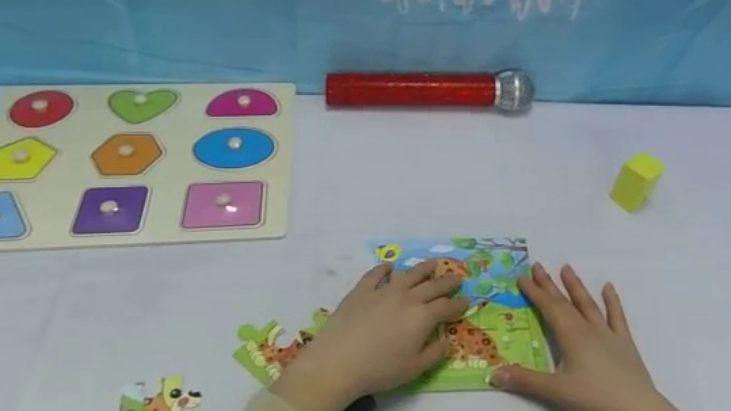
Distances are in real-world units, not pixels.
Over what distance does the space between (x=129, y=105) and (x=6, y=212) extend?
16.3 cm

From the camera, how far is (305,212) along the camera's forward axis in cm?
63.3

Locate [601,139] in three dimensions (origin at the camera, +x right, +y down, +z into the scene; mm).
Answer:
(257, -78, 692)

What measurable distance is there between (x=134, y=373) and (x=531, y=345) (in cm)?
30.7

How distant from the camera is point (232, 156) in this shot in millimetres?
670

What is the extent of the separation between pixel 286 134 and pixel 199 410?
0.294 metres

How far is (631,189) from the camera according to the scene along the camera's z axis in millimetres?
620

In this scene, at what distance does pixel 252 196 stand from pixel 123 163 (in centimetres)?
13.1

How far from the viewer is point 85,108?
0.706 metres

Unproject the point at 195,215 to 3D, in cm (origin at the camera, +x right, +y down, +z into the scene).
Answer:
(-15.2, 0.7, 62.8)

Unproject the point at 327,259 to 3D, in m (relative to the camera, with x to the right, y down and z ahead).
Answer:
(-0.032, 0.051, 0.605)

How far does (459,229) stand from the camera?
0.626m

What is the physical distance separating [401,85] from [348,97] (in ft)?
0.193

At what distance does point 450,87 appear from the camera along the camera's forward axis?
705 millimetres

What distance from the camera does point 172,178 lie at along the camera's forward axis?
65.4cm

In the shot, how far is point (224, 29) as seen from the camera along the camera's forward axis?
0.686 metres

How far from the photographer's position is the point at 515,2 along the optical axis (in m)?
0.645
